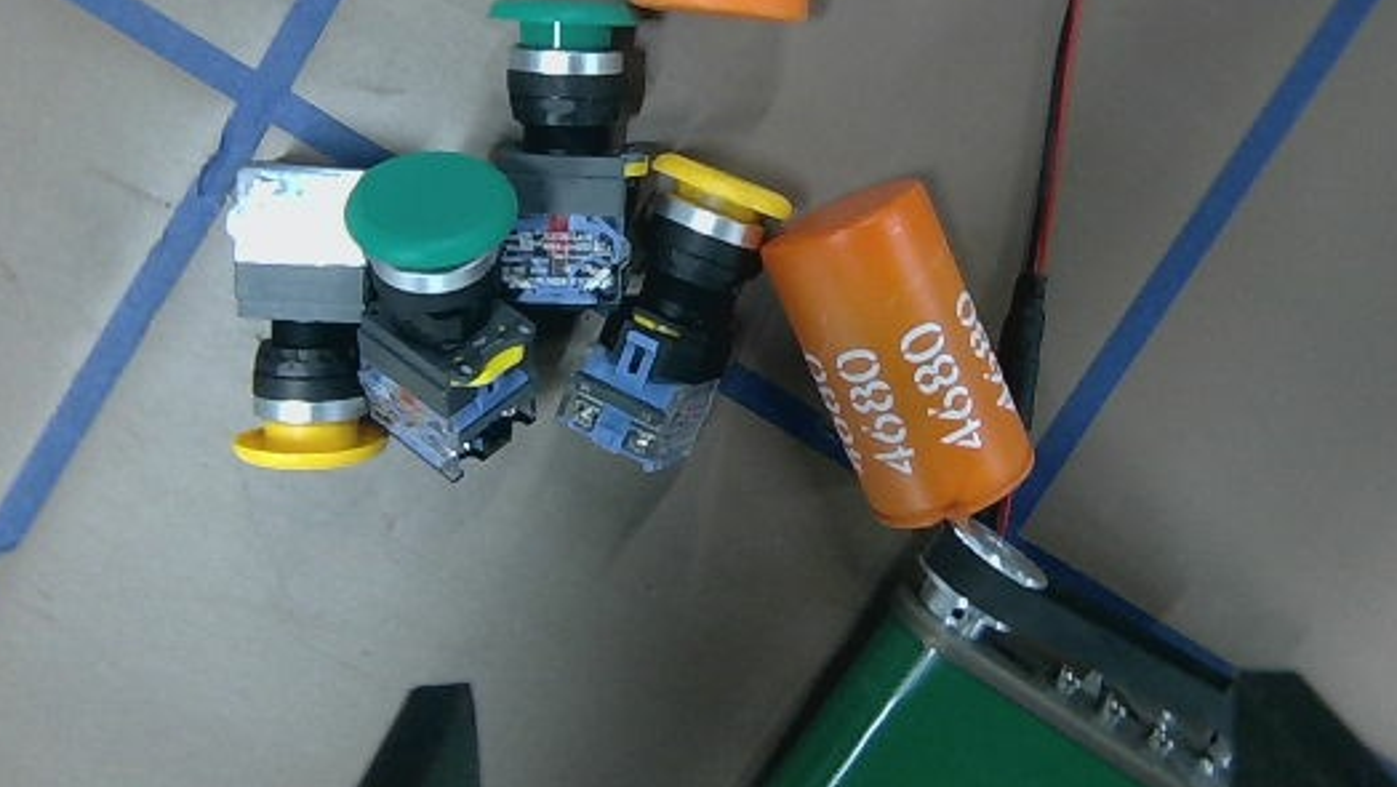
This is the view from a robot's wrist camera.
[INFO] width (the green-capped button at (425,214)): 37 millimetres.
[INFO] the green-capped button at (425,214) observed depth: 277 millimetres.
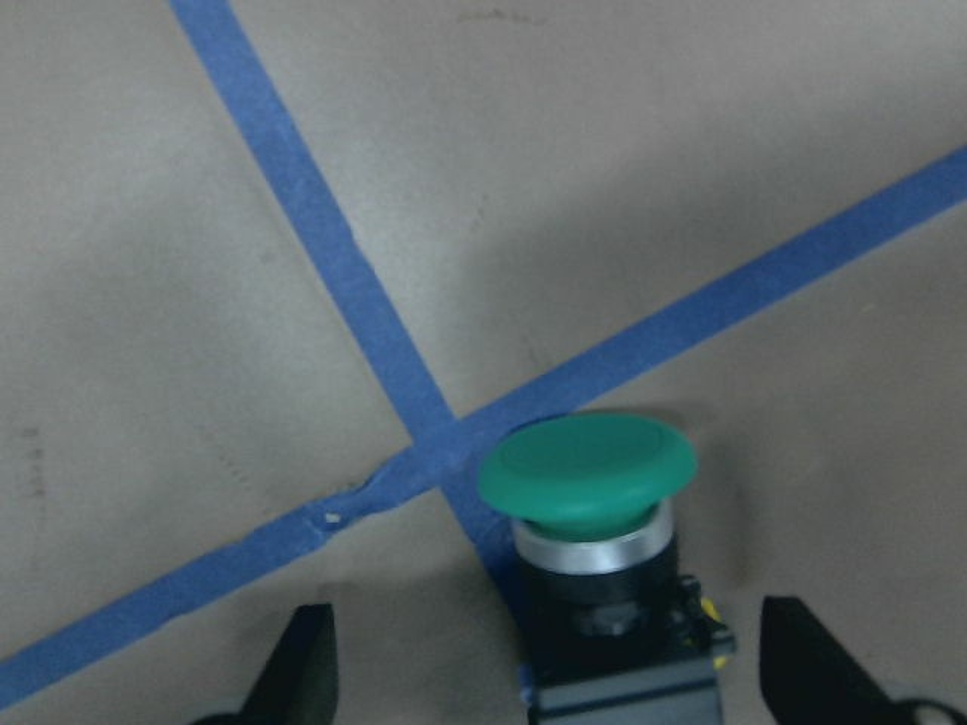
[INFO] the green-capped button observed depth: 123 millimetres.
